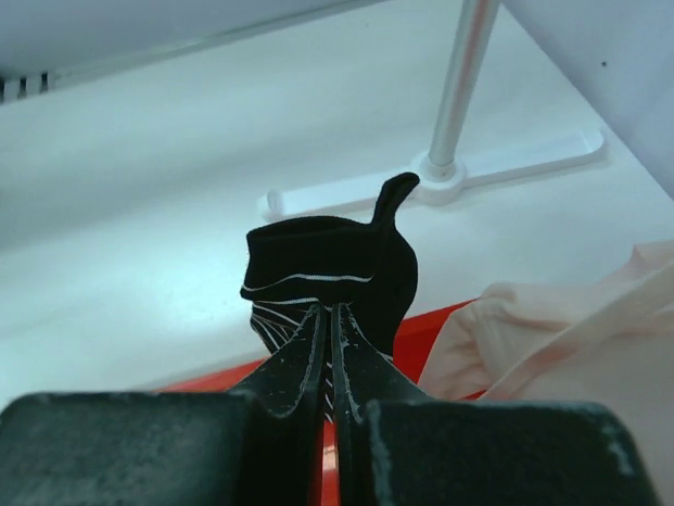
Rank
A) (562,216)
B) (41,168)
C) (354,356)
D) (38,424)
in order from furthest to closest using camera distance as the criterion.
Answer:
(41,168) > (562,216) > (354,356) > (38,424)

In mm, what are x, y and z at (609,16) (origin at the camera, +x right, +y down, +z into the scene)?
(296, -257, 457)

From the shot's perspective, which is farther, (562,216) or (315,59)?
(315,59)

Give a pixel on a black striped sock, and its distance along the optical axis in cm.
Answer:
(332, 264), 14.3 cm

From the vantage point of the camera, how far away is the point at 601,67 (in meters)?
0.483

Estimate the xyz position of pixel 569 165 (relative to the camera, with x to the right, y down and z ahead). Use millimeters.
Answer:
(251, -94, 455)

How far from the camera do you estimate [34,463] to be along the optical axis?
0.030 m

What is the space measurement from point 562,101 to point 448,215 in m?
0.219

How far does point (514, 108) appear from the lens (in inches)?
19.84

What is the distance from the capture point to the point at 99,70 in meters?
0.594

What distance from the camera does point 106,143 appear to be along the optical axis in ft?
1.703

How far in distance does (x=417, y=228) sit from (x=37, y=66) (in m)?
0.607

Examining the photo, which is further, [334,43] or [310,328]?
[334,43]

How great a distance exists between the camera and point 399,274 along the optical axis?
0.155m

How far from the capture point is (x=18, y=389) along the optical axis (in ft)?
1.260

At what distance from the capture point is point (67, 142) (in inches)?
20.63

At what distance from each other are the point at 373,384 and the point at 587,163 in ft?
1.574

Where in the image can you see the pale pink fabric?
[558, 329]

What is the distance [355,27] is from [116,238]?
16.53 inches
